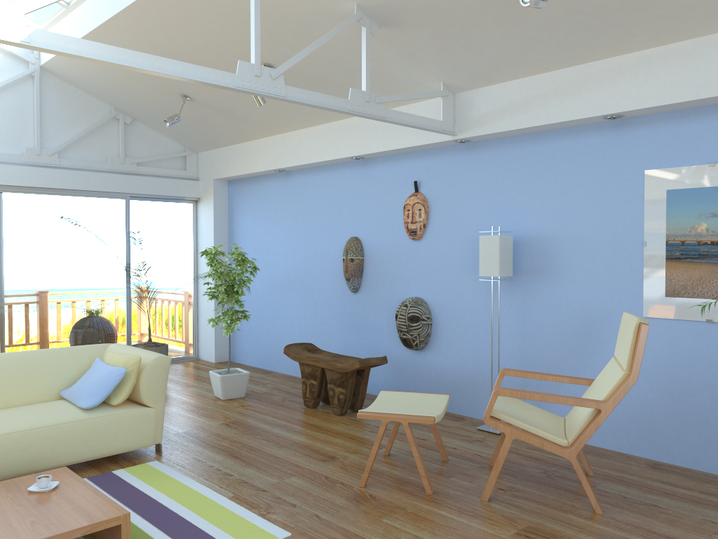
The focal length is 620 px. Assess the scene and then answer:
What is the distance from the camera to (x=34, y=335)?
6.43 meters

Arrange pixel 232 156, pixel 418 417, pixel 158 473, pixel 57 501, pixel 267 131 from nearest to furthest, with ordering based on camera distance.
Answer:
1. pixel 57 501
2. pixel 418 417
3. pixel 158 473
4. pixel 267 131
5. pixel 232 156

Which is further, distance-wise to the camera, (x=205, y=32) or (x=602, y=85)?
(x=205, y=32)

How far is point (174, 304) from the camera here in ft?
24.8

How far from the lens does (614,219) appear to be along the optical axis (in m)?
4.13

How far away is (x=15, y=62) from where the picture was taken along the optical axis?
20.6ft

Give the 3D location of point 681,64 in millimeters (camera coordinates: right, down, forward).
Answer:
(1875, -1190, 3619)

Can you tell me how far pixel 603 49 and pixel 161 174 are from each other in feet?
17.0

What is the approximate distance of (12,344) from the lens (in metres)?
6.30

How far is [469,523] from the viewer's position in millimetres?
3045

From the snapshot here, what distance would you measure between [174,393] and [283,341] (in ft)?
4.48

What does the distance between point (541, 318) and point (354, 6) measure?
2.53m

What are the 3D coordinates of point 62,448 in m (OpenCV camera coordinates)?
(-1.74, 1.05, 3.64)

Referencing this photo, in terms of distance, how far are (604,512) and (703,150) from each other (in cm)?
218

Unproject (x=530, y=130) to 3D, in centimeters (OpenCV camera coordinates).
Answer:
(124, -100, 448)

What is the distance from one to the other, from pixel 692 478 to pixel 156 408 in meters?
3.33

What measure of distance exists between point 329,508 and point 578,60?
314cm

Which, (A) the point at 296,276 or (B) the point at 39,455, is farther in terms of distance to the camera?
(A) the point at 296,276

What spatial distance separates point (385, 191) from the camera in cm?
565

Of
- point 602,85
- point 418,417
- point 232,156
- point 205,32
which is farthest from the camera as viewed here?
point 232,156

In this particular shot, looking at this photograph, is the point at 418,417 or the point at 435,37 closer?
the point at 418,417

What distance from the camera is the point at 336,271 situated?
20.2 ft

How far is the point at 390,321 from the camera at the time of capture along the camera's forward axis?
563 cm
